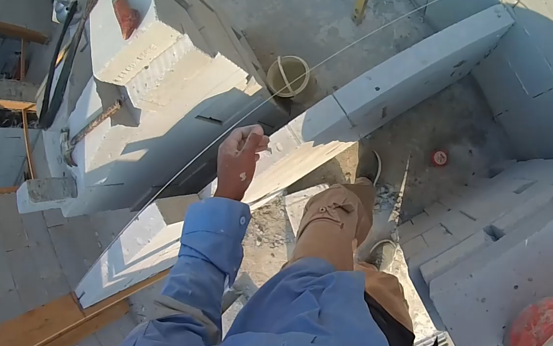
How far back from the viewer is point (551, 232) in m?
0.37

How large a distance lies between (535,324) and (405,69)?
2.171ft

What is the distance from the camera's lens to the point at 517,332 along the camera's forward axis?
34.3 centimetres

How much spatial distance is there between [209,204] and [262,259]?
1022 millimetres

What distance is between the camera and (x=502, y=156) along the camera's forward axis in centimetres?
104.6

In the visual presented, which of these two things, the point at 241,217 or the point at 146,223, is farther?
the point at 146,223

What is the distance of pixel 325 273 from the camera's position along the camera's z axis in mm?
544

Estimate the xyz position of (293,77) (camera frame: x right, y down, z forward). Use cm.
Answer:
(5.5, -38.3, 116.2)

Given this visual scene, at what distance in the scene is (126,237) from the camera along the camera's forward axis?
74.0 centimetres

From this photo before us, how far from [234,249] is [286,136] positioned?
40.3 cm

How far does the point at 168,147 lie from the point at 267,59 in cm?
69.8

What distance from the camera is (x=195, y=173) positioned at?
1.30 metres

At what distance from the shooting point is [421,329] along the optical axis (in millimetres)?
1167

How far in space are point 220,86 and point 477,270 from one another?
2.527ft

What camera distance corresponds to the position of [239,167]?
19.51 inches

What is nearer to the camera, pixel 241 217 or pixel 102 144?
pixel 241 217

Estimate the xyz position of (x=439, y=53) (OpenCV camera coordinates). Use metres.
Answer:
(0.410, -0.334, 0.666)

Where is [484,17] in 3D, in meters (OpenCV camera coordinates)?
(0.546, -0.471, 0.611)

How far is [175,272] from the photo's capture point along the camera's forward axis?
1.367ft

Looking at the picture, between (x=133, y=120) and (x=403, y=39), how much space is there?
3.883 feet
